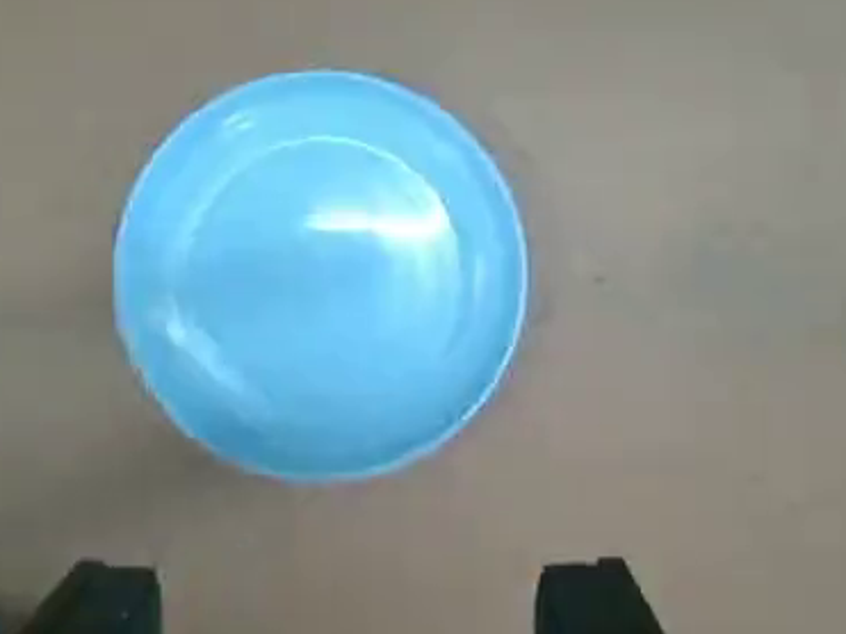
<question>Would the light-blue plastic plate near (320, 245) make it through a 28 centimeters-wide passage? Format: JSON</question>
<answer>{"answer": true}</answer>
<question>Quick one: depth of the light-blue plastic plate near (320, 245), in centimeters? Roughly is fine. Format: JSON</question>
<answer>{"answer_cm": 43}</answer>
